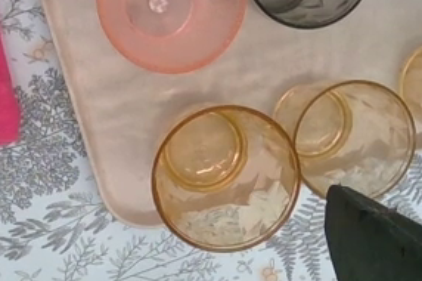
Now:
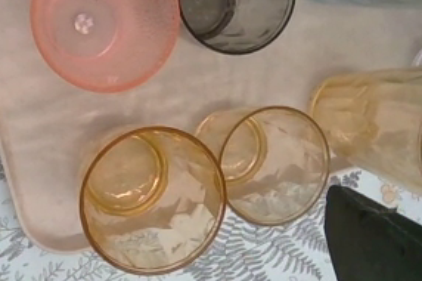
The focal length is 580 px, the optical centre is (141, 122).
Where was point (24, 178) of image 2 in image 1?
[105, 155]
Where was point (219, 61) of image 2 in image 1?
[297, 34]
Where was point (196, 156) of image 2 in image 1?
[271, 133]
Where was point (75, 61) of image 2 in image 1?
[152, 40]
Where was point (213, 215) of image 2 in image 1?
[288, 193]
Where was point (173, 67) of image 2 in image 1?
[250, 42]
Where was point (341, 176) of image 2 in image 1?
out of view
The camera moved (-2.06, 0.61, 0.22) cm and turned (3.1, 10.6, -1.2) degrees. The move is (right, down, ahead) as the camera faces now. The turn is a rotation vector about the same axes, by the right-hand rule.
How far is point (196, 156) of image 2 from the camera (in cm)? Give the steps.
Match in image 1: (271, 133)
Lens distortion: small
With the camera's turn undone = (271, 133) rotated by (-3.1, -10.6, 1.2) degrees = (161, 165)
Shift in x = 161 - 196 = -35 px
Pixels from centre = 161 - 141 = 20 px
Depth = (focal length × move right - pixels from centre × move ahead) / shift = (580 × (-2.06) - 20 × 0.22) / (-35) = (-1194.8 - 4.4) / (-35) = -1199.2 / (-35) = 34.3 cm
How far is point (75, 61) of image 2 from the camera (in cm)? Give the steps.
Match in image 1: (152, 40)
Lens distortion: small
With the camera's turn undone = (152, 40) rotated by (-3.1, -10.6, 1.2) degrees = (45, 70)
Shift in x = 45 - 75 = -30 px
Pixels from centre = 45 - 141 = -96 px
Depth = (focal length × move right - pixels from centre × move ahead) / shift = (580 × (-2.06) - (-96) × 0.22) / (-30) = (-1194.8 - (-21.12)) / (-30) = -1173.68 / (-30) = 39.1 cm
